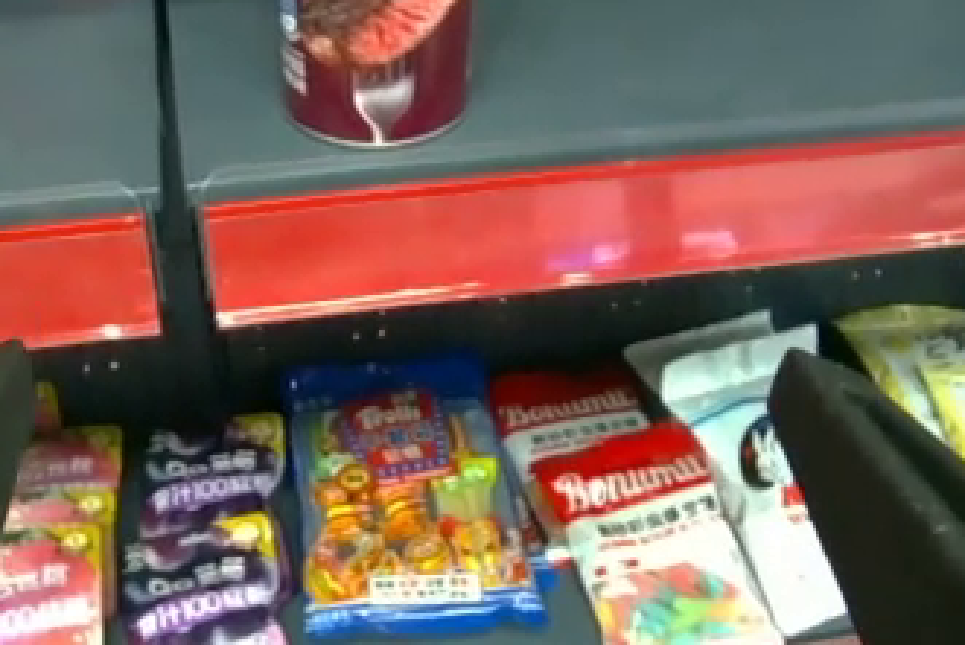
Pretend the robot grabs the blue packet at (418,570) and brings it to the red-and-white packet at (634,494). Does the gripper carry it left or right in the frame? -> right
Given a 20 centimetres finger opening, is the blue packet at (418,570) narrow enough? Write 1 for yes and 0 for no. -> 1
